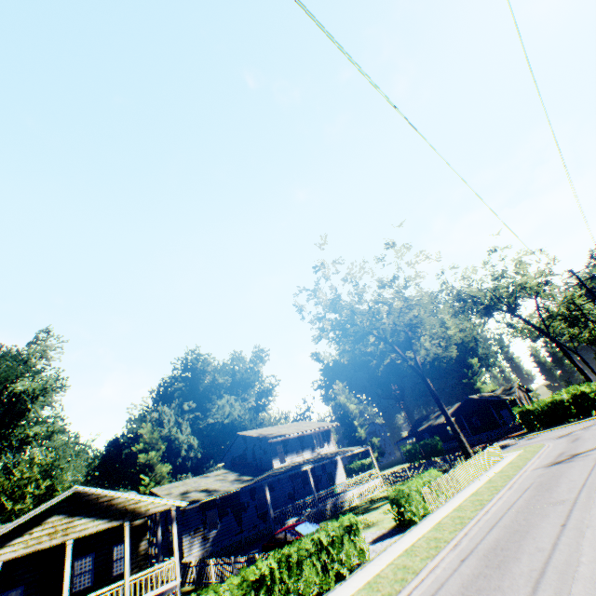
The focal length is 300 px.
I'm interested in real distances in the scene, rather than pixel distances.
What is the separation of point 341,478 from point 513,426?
28.7 metres

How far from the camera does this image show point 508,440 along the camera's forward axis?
3753cm

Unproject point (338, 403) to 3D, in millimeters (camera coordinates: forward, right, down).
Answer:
(63781, 8670, 22622)

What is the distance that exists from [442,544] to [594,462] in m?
11.3

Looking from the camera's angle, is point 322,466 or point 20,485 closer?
point 322,466

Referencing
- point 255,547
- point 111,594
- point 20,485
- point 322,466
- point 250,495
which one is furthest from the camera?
point 20,485

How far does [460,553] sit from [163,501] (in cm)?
1539

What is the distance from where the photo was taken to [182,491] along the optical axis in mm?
26828

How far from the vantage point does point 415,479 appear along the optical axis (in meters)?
18.2

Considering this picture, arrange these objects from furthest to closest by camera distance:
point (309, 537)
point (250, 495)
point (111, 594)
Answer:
point (250, 495), point (111, 594), point (309, 537)

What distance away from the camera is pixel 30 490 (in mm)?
56469

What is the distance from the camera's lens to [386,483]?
34156mm

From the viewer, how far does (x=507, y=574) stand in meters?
8.43

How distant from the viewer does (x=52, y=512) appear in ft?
48.3

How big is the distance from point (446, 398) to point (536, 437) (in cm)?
4870

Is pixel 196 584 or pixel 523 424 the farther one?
pixel 523 424

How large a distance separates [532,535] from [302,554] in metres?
8.08

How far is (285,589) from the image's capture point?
10.4 meters

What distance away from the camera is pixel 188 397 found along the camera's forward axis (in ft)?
165

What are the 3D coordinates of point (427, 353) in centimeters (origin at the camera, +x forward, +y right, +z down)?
(3102, 1352, 577)

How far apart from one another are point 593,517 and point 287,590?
10677mm

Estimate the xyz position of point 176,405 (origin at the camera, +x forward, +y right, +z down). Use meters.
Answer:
(49.97, -20.38, 18.04)

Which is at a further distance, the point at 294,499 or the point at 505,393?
the point at 505,393
